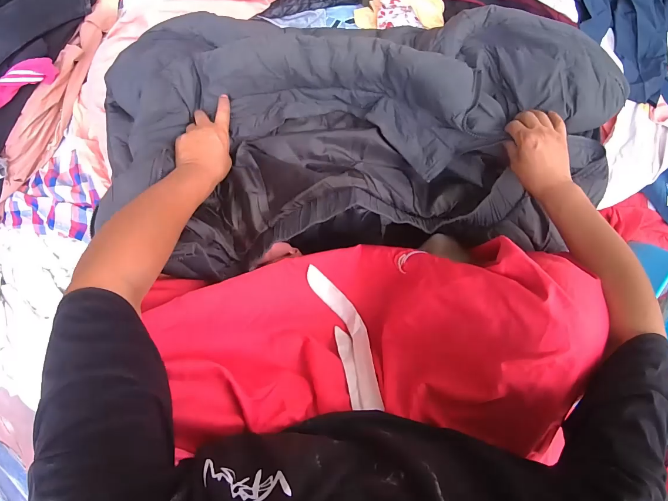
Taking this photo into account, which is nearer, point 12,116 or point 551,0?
point 551,0

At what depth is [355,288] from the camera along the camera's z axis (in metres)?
0.551

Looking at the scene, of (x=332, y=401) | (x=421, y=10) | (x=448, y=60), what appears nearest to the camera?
(x=332, y=401)

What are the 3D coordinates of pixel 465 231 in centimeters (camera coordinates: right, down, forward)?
(20.8, -2.9, 54.3)

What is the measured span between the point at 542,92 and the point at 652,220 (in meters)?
0.558

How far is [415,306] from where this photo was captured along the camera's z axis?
1.468ft

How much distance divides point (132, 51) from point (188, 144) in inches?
10.02

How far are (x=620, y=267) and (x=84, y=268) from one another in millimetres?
585

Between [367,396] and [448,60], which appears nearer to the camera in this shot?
[367,396]

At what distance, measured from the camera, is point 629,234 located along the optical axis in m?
0.683

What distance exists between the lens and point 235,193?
1.906 feet

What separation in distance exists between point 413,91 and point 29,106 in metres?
0.914

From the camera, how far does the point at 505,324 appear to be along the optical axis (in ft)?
1.111

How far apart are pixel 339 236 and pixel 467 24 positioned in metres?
0.446

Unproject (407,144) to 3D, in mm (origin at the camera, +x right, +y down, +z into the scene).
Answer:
(122, -171, 563)

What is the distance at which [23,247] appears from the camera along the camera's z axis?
836 millimetres

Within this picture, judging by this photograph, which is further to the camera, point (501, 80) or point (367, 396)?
point (501, 80)

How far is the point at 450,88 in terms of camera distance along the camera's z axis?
1.638 feet

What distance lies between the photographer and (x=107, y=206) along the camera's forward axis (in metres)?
0.448

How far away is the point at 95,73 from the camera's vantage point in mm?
637

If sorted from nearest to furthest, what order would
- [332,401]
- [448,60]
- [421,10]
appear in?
[332,401]
[448,60]
[421,10]

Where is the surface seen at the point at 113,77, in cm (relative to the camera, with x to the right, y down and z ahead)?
(-40.8, -32.4, 52.4)

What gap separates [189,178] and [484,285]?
388 mm
